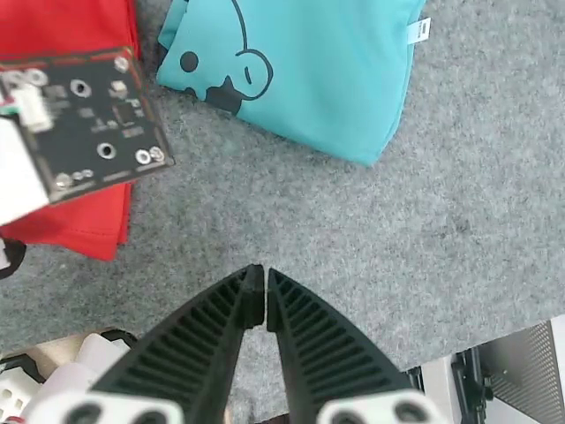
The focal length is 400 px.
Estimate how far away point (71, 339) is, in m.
0.238
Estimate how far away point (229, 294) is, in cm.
11.8
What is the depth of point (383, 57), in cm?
24.8
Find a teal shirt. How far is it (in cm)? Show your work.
Pixel: (301, 63)
Edges: (158, 83), (408, 83)
Apparent span = 408 − 158 = 250 px
Actual span ≈ 15.2 cm
Depth = focal length × actual span / apparent span = 400 × 15.2 / 250 = 24.3 cm
